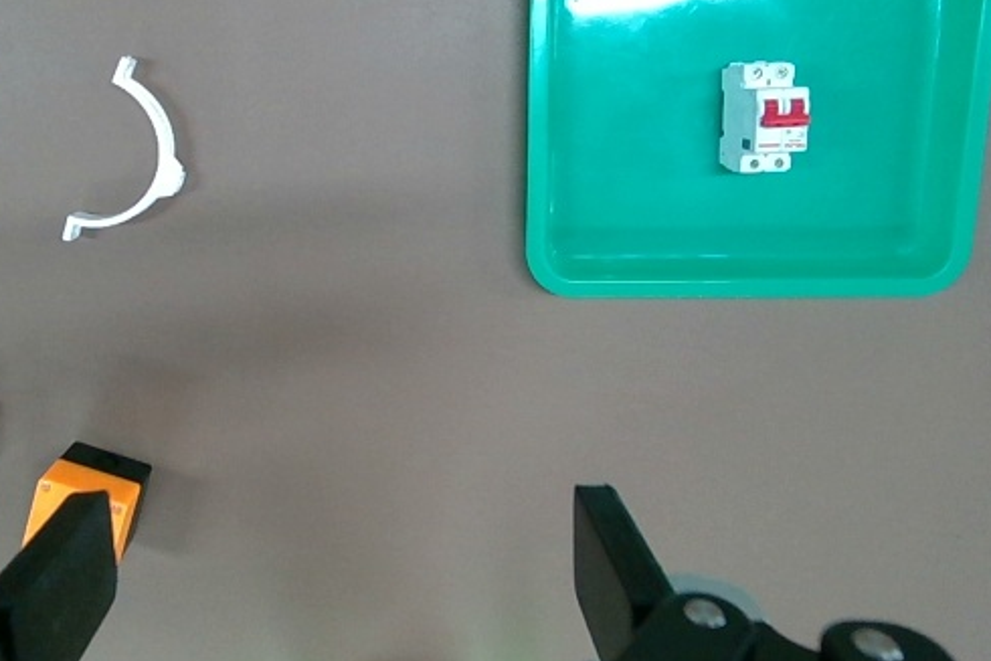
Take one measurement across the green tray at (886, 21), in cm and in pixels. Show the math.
Real size ≈ 33.1 cm
Opposite edges: (528, 114), (985, 114)
Size in pixels = 985 - 528 = 457 px
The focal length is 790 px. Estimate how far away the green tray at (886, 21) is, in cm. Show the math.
Depth = focal length · real size / size in pixels = 790 · 33.1 / 457 = 57.2 cm
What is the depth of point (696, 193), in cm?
60.6
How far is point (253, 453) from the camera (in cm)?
65.7
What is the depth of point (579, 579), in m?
0.144
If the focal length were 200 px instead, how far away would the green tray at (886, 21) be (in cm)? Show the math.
Depth = focal length · real size / size in pixels = 200 · 33.1 / 457 = 14.5 cm
